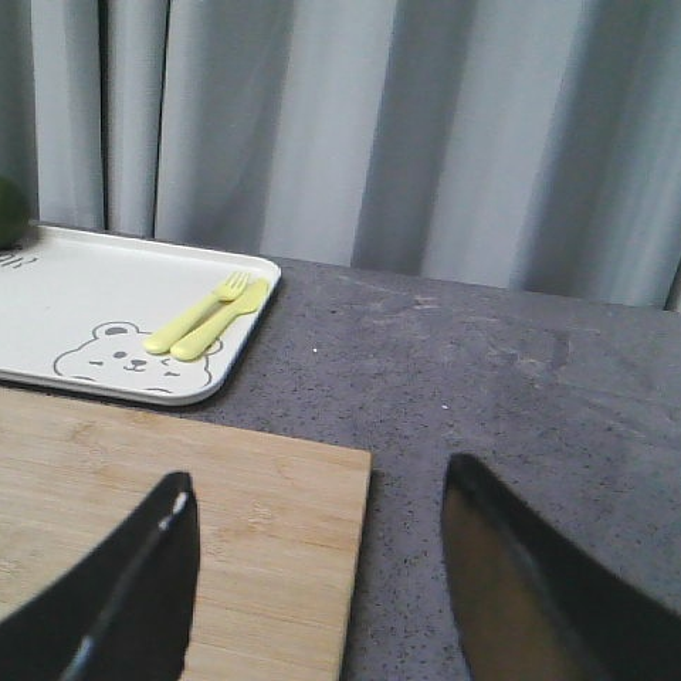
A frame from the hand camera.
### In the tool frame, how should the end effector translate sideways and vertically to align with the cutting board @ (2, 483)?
left 6.7 inches and down 5.5 inches

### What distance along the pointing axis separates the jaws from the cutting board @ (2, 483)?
~8.7 inches

